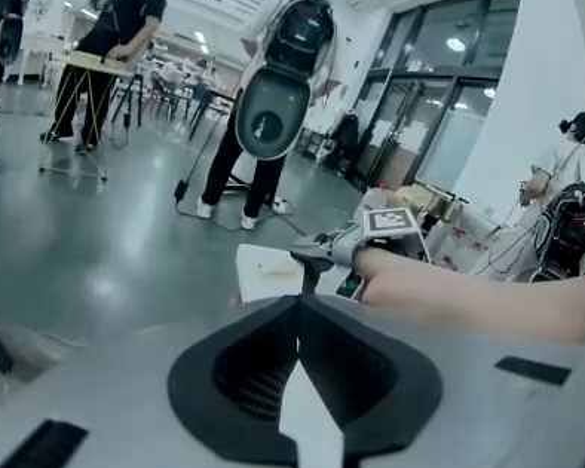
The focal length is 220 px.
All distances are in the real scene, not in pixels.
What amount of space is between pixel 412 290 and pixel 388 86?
16.535ft

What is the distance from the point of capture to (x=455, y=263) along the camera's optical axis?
6.470 feet

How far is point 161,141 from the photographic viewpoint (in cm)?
217.3

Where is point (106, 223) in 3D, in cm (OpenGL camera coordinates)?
(-96.1, 0.6, -97.8)

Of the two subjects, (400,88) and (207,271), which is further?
(400,88)

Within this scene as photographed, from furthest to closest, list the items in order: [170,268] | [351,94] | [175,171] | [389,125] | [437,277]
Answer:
[351,94] → [389,125] → [175,171] → [170,268] → [437,277]

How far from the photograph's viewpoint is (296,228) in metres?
1.83

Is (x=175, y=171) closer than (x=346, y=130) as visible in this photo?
Yes

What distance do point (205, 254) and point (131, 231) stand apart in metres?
0.41

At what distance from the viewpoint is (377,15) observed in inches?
148.26

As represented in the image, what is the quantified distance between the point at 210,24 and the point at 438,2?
5.61 meters

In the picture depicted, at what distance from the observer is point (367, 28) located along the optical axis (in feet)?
13.44

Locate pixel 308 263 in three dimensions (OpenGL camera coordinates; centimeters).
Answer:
(2.3, -4.5, -34.2)

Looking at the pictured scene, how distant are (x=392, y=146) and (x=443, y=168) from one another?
1144 mm

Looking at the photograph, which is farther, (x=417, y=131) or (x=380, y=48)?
(x=380, y=48)

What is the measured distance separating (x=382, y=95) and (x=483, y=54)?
6.902 ft

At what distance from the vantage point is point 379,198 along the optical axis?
237.9 centimetres

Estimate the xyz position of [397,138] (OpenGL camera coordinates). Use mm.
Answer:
(1931, 1665, -3569)

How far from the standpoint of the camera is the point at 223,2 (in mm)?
3609

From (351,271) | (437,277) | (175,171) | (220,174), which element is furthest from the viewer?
(175,171)

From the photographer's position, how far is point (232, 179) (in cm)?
208.8

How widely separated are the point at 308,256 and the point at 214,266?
3.027 ft

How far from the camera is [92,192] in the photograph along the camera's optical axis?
1.07m
